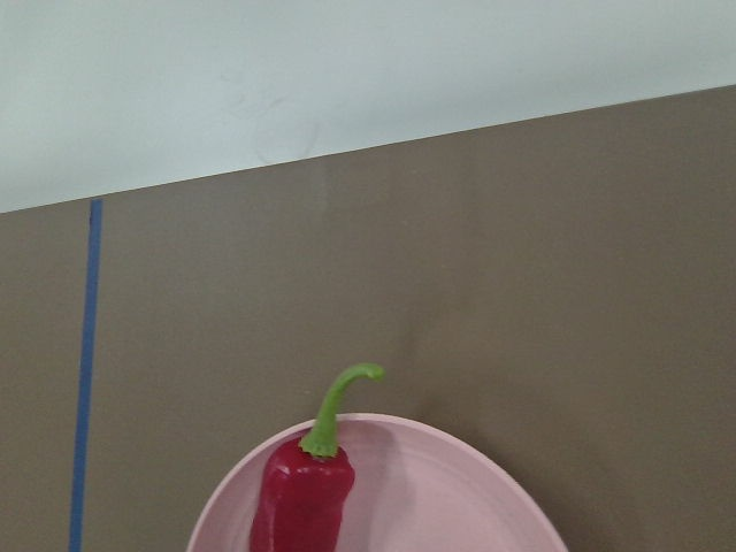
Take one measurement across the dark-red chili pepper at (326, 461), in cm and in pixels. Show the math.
Real size: about 3.9 cm
Opposite edges: (277, 448), (353, 469)
Size in the image = sqrt((353 - 277)^2 + (469 - 448)^2) = 79 px
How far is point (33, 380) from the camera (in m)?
0.366
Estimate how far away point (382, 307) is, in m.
0.283
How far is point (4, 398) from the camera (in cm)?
37.3
